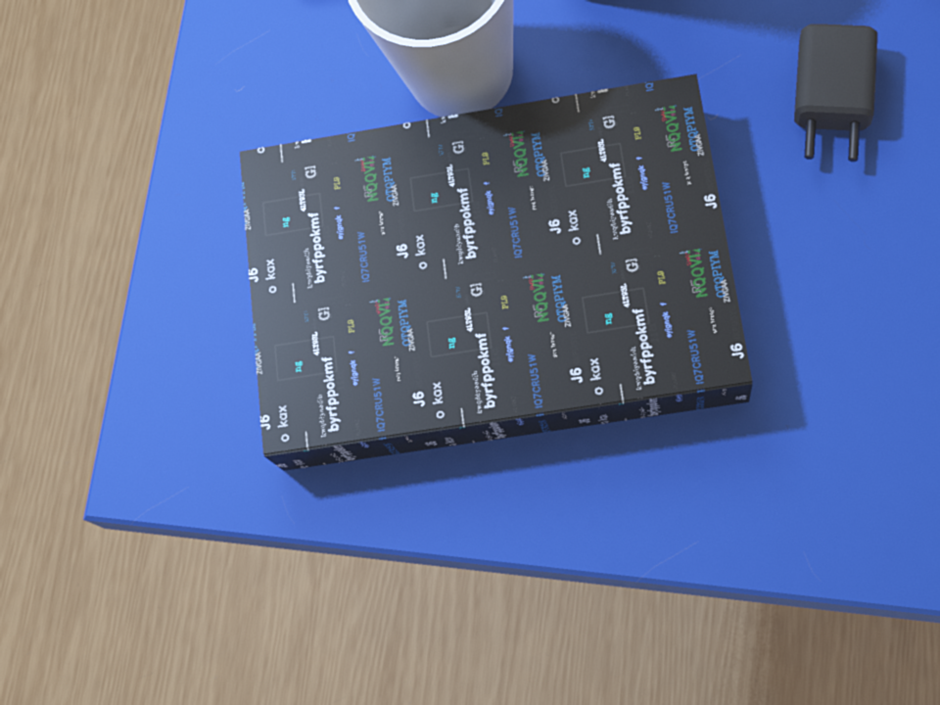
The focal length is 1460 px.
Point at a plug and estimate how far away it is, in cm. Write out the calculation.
Position in the image: (835, 81)
Edge pixels: (796, 90), (874, 94)
Apparent size = sqrt((874 - 796)^2 + (94 - 90)^2) = 78 px
True size ≈ 3.4 cm
Distance = focal length * true size / apparent size = 1460 * 3.4 / 78 = 63.6 cm
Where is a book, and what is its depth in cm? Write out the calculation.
Position in the image: (491, 276)
Edge pixels: (253, 317), (726, 237)
Apparent size = sqrt((726 - 253)^2 + (317 - 237)^2) = 480 px
True size ≈ 20.7 cm
Distance = focal length * true size / apparent size = 1460 * 20.7 / 480 = 63.0 cm
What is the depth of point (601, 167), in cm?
63.5
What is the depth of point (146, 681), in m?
1.447
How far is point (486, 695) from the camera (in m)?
1.398
